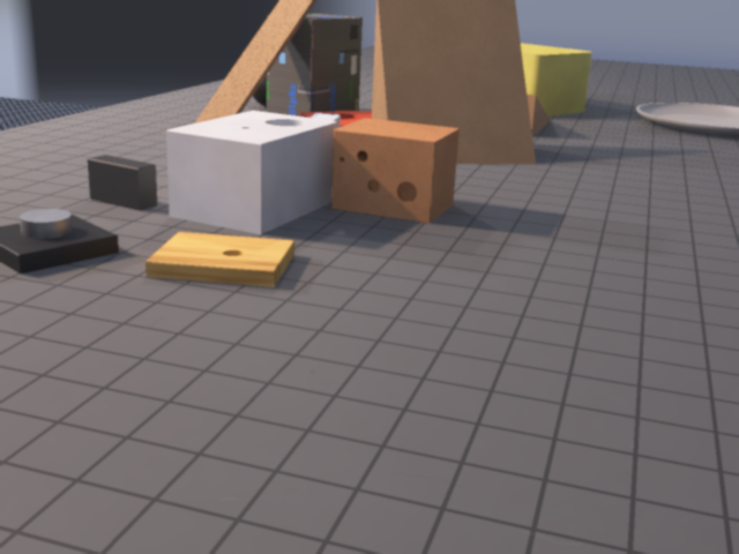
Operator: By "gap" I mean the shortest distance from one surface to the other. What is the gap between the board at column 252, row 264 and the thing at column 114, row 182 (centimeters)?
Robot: 9cm.
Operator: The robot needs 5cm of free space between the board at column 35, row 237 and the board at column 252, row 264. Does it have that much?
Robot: No.
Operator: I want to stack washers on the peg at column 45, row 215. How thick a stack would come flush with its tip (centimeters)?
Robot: 1cm.
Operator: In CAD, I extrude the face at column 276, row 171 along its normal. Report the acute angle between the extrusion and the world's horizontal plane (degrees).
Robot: 0 deg.
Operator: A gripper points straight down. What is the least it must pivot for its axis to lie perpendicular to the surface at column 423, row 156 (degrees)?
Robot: 90 deg.
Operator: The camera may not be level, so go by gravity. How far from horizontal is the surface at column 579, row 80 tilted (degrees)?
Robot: 90 deg.
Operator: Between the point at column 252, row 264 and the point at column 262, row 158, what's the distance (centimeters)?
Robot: 10cm.
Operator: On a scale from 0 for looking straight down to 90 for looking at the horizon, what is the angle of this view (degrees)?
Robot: 70 deg.
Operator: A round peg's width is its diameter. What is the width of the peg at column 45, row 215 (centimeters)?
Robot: 3cm.
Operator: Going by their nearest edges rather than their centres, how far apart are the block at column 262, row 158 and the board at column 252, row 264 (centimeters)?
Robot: 4cm.
